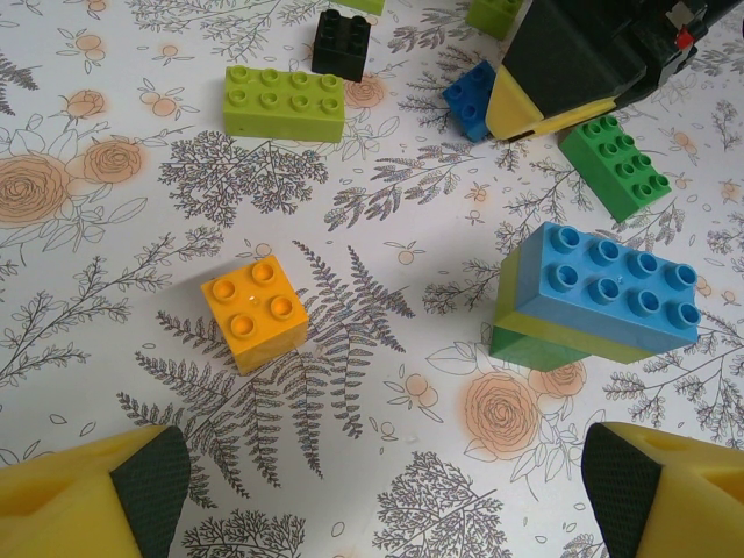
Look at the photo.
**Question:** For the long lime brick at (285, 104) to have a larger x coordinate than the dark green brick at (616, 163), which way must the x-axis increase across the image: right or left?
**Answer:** left

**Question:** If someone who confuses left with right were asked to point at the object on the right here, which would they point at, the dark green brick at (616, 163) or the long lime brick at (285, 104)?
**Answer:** the long lime brick

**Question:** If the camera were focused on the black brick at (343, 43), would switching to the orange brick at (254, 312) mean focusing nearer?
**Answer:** yes

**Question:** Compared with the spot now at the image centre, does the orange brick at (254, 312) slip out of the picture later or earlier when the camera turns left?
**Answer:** later

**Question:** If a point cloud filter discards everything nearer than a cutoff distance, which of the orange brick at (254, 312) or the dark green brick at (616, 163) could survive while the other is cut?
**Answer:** the dark green brick

